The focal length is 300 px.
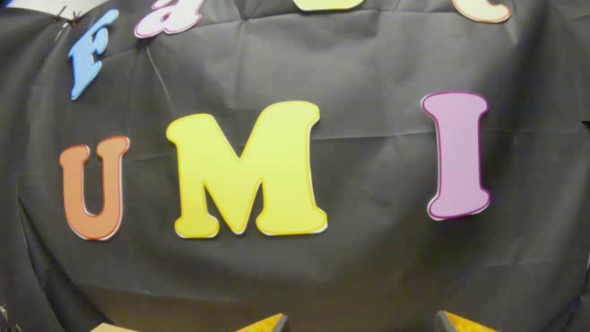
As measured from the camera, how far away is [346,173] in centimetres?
61.9

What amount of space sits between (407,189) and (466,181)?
0.154 meters

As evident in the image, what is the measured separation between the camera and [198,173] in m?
0.658

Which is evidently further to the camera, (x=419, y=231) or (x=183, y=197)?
(x=183, y=197)

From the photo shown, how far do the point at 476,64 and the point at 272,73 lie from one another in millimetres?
530

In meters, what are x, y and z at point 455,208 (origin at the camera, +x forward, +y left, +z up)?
(0.584, -0.368, -0.107)

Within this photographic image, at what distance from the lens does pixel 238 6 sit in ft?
2.347

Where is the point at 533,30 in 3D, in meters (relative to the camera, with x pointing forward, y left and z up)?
(0.582, -0.702, 0.539)

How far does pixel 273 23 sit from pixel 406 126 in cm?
47.6

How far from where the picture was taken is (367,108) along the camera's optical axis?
2.085ft

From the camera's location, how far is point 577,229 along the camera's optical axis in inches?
20.10

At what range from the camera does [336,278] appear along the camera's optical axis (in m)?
0.601

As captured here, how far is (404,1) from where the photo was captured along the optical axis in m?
0.685

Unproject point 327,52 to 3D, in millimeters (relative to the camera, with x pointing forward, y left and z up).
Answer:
(677, -68, 328)

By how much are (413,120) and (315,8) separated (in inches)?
17.98

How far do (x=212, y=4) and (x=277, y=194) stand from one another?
669mm

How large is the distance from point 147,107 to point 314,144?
470 millimetres

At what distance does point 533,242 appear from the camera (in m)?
0.560

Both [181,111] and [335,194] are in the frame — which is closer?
[335,194]

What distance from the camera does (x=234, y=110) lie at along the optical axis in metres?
0.662
